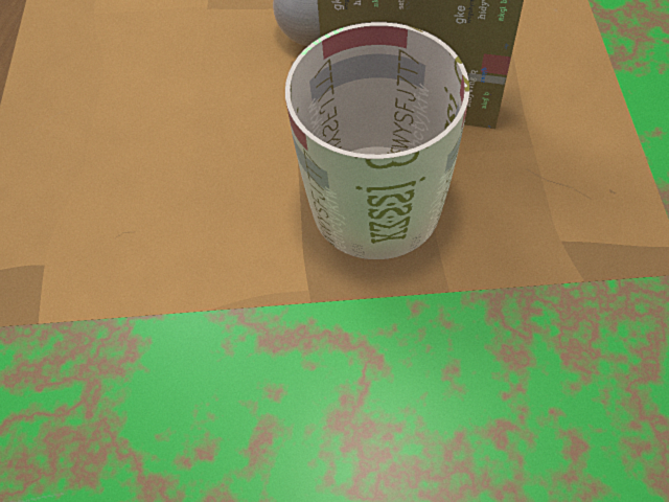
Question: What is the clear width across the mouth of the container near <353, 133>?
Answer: 6.7 cm

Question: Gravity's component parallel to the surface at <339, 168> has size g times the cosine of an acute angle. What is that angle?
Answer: 1°

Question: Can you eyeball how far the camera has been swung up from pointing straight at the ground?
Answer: 31°

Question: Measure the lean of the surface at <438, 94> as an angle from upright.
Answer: 2°

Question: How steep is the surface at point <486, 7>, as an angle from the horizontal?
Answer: 90°

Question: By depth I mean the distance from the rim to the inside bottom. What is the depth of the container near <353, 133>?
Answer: 7.3 cm

